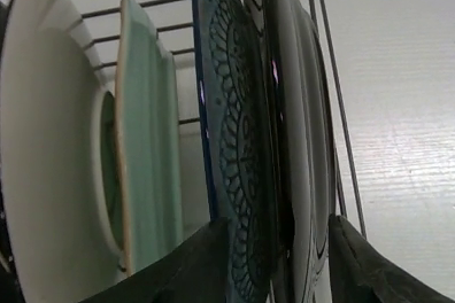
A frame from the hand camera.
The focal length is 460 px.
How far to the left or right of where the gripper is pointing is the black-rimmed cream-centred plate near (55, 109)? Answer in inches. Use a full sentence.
The TCP must translate sideways to align with the black-rimmed cream-centred plate near (55, 109), by 3.9 inches to the left.

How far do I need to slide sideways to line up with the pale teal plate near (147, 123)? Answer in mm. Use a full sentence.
The left-right offset of the pale teal plate near (147, 123) with respect to the end effector is 56 millimeters to the left.

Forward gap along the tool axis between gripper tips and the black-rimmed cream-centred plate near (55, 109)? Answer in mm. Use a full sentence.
Moving straight along its axis, the tool tip reaches the level of the black-rimmed cream-centred plate near (55, 109) after 67 millimeters.

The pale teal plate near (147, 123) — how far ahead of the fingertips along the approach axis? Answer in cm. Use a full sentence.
Along the tool axis, the pale teal plate near (147, 123) sits beyond the tool tip by 5.6 centimeters.

